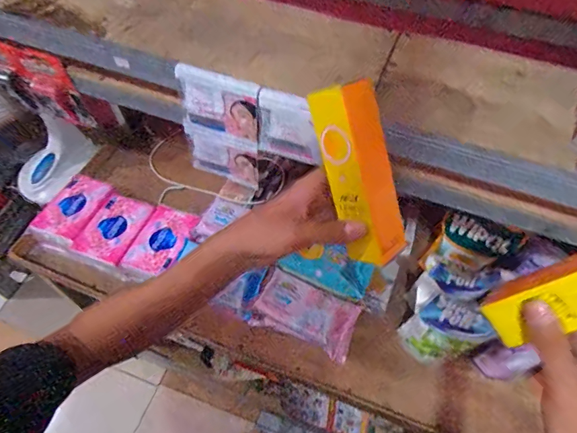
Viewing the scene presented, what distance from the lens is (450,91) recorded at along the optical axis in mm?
546

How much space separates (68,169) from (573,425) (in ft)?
4.31

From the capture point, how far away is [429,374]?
75.0 cm

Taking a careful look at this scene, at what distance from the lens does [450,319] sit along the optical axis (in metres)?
0.64

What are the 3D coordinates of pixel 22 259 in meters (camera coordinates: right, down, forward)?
(-0.613, 0.100, 0.859)

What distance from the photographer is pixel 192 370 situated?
4.828 feet

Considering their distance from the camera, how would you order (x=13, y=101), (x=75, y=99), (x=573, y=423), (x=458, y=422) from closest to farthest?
1. (x=573, y=423)
2. (x=75, y=99)
3. (x=458, y=422)
4. (x=13, y=101)

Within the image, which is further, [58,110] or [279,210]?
[58,110]

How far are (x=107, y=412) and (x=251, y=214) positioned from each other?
4.726ft

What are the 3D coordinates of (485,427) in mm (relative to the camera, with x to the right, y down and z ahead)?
(359, 385, 679)

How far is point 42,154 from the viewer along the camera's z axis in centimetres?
114.9

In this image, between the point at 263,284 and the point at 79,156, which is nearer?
the point at 263,284

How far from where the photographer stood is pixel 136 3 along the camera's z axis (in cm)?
62.6

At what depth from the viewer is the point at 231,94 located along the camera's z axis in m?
0.45

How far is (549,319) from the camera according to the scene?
27.7 cm

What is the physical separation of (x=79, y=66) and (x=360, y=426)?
3.574 feet

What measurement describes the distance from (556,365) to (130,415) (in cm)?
153.0

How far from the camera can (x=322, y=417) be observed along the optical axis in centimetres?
107.0

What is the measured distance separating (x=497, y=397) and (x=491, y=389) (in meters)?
0.01

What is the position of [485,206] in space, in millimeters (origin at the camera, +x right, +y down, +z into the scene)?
(245, -13, 463)

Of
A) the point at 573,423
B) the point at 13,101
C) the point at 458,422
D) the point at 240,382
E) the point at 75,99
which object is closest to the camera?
the point at 573,423

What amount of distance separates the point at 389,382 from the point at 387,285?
0.687 feet

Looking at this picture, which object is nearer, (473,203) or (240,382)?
(473,203)
